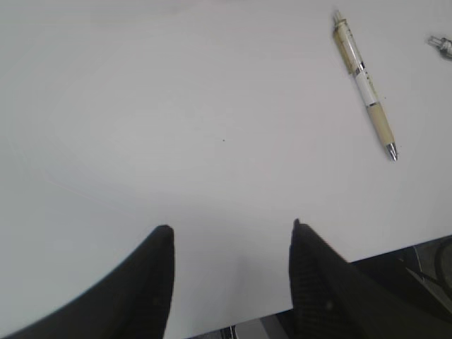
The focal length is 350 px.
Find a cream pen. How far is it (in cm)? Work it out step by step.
Position in the image: (364, 80)
Edge pixels: (334, 15), (394, 161)
Size in pixels = √((394 - 334)² + (161 - 15)²) = 158 px
True size ≈ 14.7 cm
Depth = focal length × true size / size in pixels = 350 × 14.7 / 158 = 32.6 cm
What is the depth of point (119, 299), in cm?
7.5
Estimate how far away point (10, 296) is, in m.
0.288
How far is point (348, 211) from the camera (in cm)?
31.6
